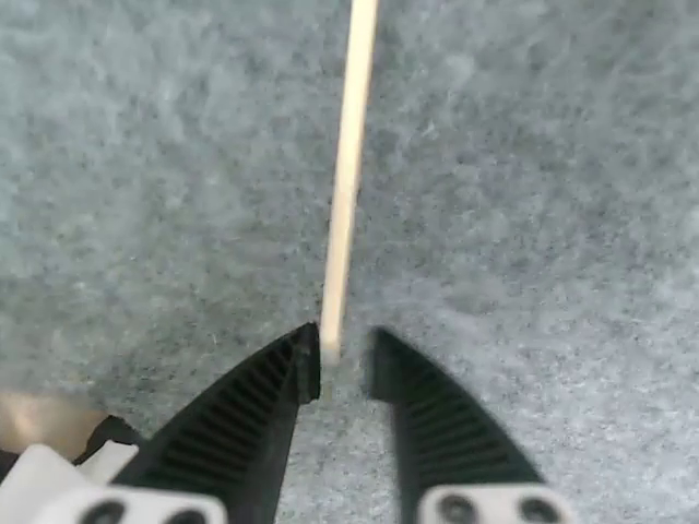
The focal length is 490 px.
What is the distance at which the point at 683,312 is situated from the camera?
16.8 cm

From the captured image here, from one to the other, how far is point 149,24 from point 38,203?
0.058 meters

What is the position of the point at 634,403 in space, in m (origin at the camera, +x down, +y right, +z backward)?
(0.051, 0.099, -0.178)

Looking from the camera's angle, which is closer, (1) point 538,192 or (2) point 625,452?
(1) point 538,192

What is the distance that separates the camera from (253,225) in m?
0.144

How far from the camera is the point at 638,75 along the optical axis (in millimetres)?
141

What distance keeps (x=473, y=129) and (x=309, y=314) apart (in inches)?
2.94

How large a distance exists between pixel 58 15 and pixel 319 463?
154mm

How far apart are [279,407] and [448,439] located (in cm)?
3.5

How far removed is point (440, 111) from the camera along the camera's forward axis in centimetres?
13.9

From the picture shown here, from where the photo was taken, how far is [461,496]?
0.075m

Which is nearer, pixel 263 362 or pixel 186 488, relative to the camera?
pixel 186 488

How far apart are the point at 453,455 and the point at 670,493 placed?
16.2 centimetres

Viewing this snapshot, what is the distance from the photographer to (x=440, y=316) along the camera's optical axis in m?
0.160

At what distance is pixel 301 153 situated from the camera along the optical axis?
0.139 m

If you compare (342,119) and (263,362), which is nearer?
(263,362)

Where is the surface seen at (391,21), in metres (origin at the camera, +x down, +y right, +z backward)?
(-0.064, 0.008, -0.130)

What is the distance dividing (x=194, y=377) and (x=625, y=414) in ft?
0.498

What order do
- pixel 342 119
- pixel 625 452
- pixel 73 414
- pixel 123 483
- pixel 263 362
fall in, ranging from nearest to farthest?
pixel 123 483 < pixel 263 362 < pixel 342 119 < pixel 73 414 < pixel 625 452

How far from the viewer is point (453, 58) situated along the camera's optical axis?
5.30 inches

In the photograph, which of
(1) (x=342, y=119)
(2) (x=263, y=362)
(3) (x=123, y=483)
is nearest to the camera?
(3) (x=123, y=483)

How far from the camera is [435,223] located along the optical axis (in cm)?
14.9

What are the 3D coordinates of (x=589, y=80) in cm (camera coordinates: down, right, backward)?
(-5.2, 6.5, -14.0)
